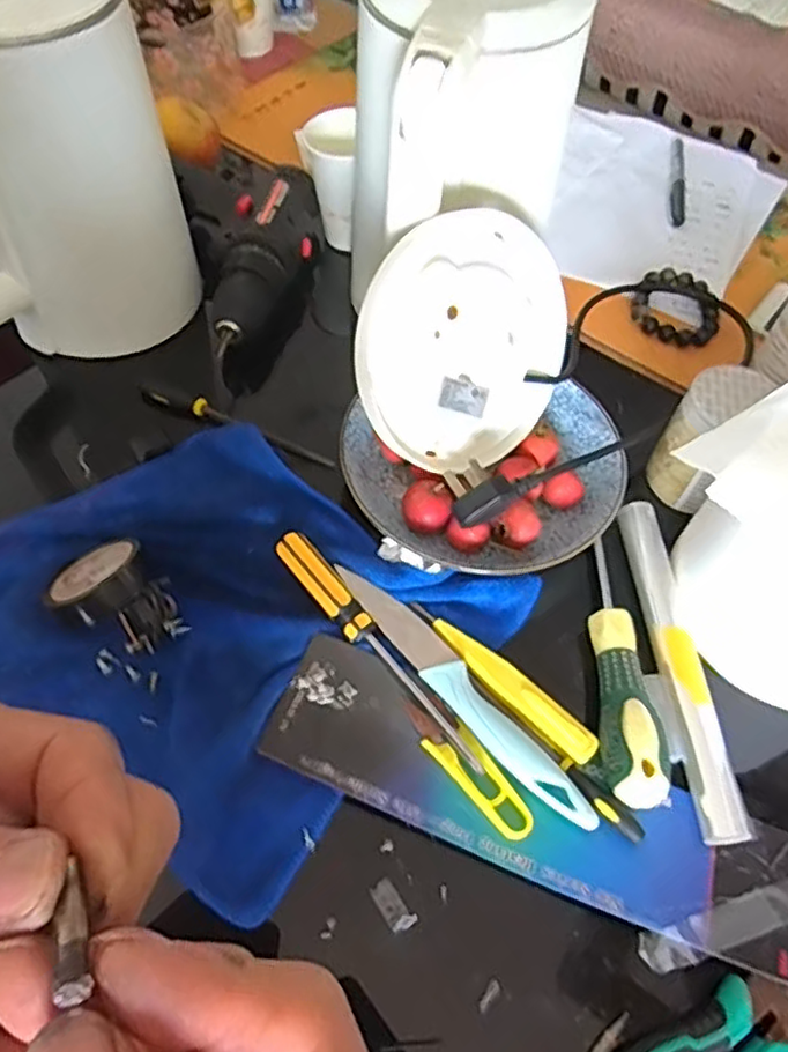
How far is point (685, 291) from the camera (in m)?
0.584
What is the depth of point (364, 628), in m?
0.403
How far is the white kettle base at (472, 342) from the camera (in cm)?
43.7
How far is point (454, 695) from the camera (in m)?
0.402
